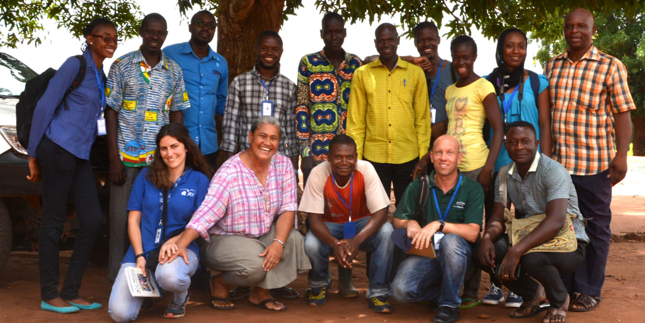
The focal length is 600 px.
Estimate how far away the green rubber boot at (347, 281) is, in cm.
491.4
